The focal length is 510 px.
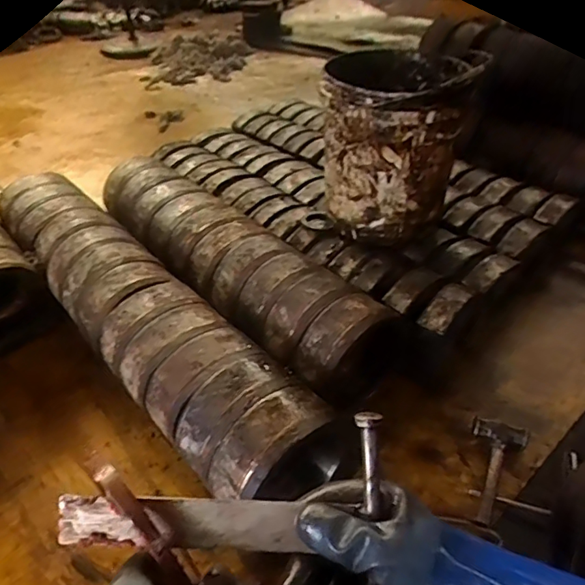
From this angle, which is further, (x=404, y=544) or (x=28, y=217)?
(x=28, y=217)

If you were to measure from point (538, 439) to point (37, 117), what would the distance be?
2.301 metres

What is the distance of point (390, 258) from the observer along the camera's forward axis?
1.128m

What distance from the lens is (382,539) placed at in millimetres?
321

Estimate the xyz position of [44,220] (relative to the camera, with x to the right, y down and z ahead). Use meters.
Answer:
(-0.566, -0.164, 1.154)

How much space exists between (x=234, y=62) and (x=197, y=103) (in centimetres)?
42.5

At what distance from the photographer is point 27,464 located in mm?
973

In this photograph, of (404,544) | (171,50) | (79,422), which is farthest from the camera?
(171,50)

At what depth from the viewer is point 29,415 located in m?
1.052

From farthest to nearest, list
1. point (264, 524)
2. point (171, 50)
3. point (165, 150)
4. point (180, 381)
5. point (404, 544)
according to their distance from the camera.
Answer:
1. point (171, 50)
2. point (165, 150)
3. point (180, 381)
4. point (264, 524)
5. point (404, 544)

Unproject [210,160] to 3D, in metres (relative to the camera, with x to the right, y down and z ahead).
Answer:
(-0.246, -0.394, 1.509)

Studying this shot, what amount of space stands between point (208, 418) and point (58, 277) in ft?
1.802

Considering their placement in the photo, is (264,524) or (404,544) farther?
(264,524)

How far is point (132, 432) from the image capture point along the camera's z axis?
39.63 inches

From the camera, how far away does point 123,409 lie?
1.045 m

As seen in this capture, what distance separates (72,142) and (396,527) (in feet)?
6.652

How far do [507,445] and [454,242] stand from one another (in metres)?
0.450

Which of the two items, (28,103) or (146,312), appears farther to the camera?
(28,103)

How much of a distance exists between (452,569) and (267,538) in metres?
0.125

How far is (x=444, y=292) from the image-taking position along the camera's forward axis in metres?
1.028

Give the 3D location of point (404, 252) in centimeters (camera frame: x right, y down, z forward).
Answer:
(24.9, -8.9, 112.1)

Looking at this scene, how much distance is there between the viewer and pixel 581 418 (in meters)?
0.934

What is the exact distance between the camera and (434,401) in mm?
1015
